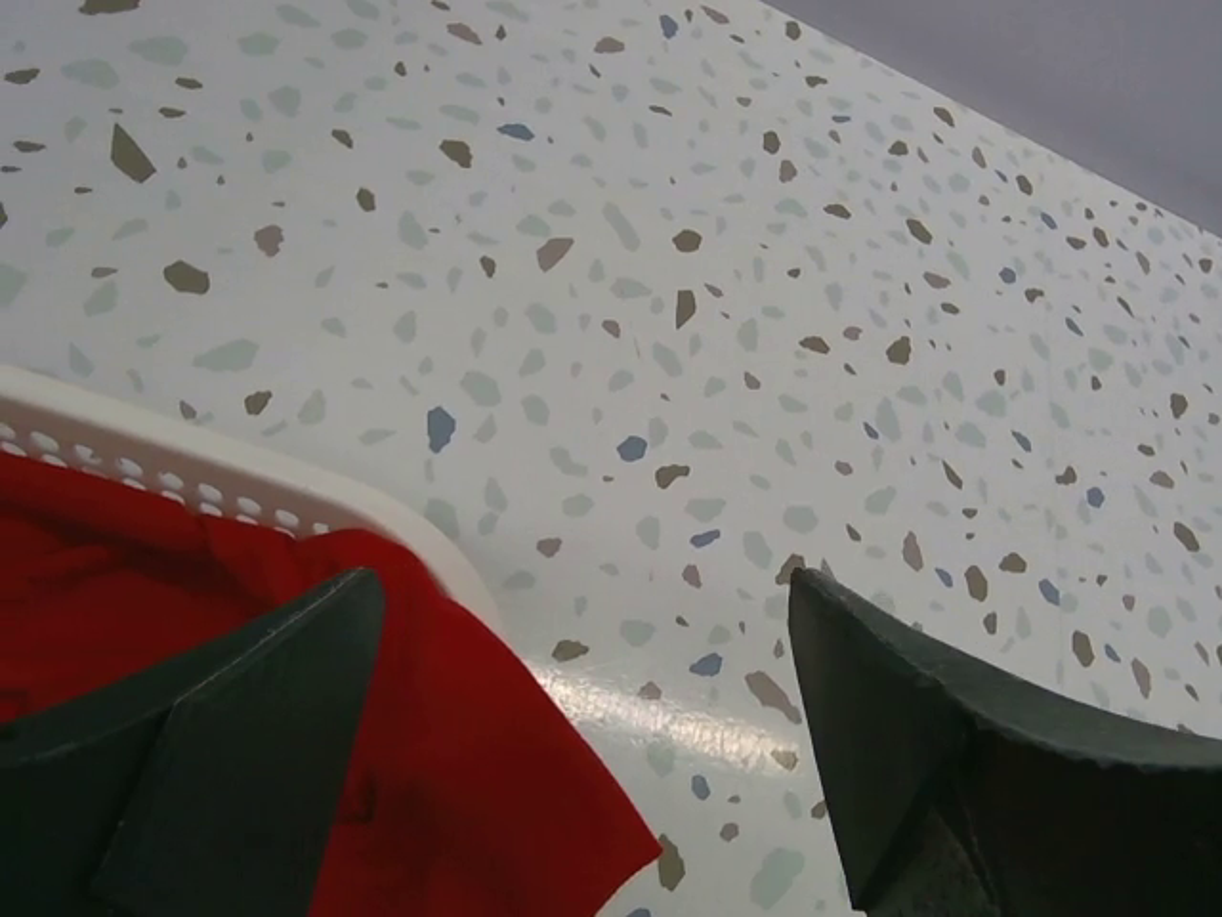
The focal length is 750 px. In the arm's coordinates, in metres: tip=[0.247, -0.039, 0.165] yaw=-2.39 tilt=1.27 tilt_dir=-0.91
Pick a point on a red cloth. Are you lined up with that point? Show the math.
Red cloth: at (482, 810)
Going straight down, the gripper lands at: (516, 649)
Gap right in the image: about -0.006 m
Gap up in the image: about -0.042 m
Image right, in the arm's axes = (cos(yaw), sin(yaw)) = (cos(-2.39), sin(-2.39)) = (-0.731, -0.683)
Image up, in the arm's axes = (-sin(yaw), cos(yaw)) = (0.683, -0.731)
Move = gap right * image right + gap up * image up = -0.006 * (-0.731, -0.683) + (-0.042) * (0.683, -0.731) = (-0.024, 0.035) m
Goal = tip + move = (0.247, -0.039) + (-0.024, 0.035) = (0.223, -0.004) m
Length of the move = sqrt((-0.024)^2 + 0.035^2) = 0.042 m
Lined up (within 0.02 m)? 0.042 >= 0.02, so no
